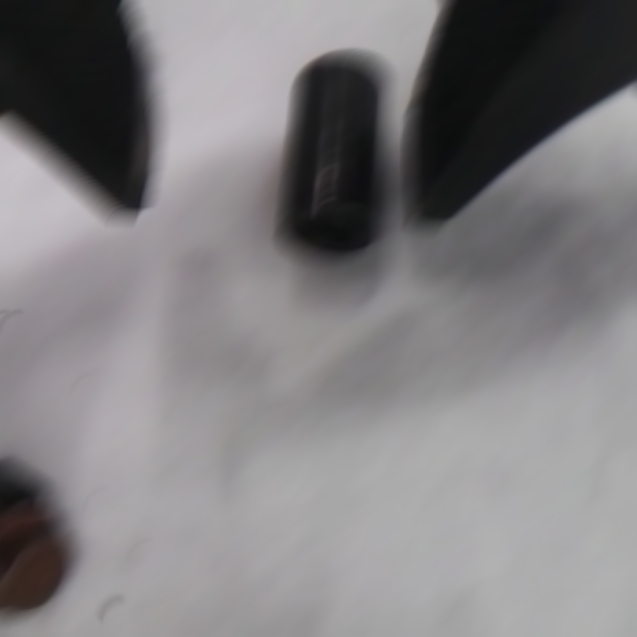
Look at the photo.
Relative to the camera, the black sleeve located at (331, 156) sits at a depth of 11 centimetres.
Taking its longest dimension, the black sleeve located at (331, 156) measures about 3 centimetres.
